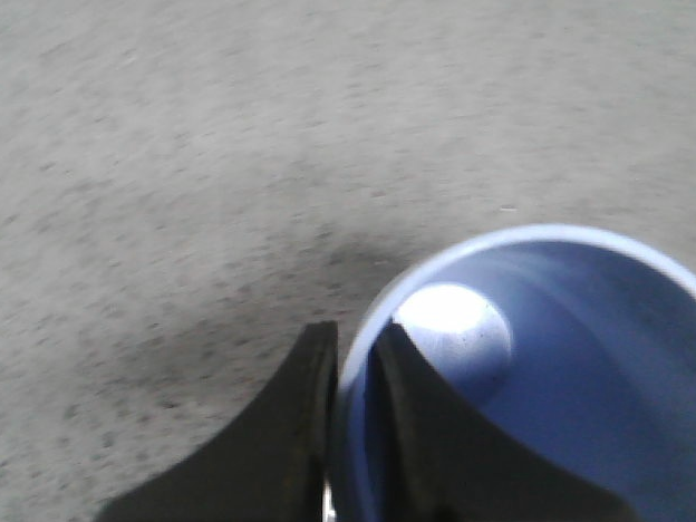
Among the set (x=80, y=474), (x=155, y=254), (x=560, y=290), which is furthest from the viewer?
(x=155, y=254)

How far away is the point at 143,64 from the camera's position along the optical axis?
0.24m

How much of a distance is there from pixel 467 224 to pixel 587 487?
198 mm

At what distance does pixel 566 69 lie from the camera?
11.27 inches

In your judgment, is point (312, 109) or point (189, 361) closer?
point (189, 361)

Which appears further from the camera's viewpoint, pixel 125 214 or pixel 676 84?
pixel 676 84

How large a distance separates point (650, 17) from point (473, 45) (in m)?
0.11

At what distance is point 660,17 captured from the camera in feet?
1.00

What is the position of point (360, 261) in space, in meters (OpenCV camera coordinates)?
(0.006, 0.000, 0.243)

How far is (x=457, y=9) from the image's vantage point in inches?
11.14

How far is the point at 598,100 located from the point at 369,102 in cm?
12.4

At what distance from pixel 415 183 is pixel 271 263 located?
7.8cm

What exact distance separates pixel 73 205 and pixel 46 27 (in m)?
0.09

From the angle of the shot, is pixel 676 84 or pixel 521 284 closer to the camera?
pixel 521 284

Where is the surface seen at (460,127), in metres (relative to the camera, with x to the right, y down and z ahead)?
(0.055, -0.066, 0.267)

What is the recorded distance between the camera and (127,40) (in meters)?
0.25

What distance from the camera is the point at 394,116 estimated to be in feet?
0.86

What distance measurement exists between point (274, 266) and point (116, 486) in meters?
0.10

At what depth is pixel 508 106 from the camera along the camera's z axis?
0.902 ft

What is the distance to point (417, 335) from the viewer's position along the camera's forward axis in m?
0.19

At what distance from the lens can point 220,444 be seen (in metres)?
0.07

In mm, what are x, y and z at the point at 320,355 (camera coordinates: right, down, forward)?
(-5, 18, 105)

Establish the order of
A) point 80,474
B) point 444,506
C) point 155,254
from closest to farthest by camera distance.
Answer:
point 444,506
point 80,474
point 155,254
